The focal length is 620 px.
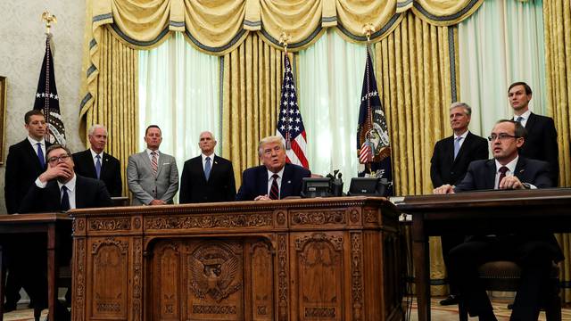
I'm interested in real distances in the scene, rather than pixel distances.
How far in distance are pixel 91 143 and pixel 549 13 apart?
16.1 feet

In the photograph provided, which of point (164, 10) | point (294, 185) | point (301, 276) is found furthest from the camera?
point (164, 10)

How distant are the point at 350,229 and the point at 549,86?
3481 millimetres

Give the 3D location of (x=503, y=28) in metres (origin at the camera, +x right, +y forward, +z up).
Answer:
(2.31, 6.57, 1.40)

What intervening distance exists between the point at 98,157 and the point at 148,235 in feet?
9.60

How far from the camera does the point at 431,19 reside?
268 inches

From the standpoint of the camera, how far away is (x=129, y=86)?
7.92m

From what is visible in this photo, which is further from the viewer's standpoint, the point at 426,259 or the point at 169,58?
the point at 169,58

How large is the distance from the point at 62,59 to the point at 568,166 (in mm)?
5935

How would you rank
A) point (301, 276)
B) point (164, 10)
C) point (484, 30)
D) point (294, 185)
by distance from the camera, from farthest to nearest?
point (164, 10) > point (484, 30) > point (294, 185) > point (301, 276)

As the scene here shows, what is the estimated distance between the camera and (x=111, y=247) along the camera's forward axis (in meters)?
4.21

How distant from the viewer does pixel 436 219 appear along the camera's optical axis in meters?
3.65

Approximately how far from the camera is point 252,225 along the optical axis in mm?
3898

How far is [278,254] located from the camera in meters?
3.79

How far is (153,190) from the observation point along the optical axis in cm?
682

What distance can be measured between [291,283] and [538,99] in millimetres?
3849

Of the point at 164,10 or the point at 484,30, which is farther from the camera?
the point at 164,10

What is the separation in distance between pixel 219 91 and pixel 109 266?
397 centimetres

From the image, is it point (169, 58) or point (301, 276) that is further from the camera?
point (169, 58)

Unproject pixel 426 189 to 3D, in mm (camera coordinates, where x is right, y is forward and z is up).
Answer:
(1514, 6684, -312)

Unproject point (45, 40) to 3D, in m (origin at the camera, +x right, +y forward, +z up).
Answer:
(-2.90, 7.50, 1.45)

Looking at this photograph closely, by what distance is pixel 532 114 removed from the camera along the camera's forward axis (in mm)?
5500

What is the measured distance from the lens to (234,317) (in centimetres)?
391
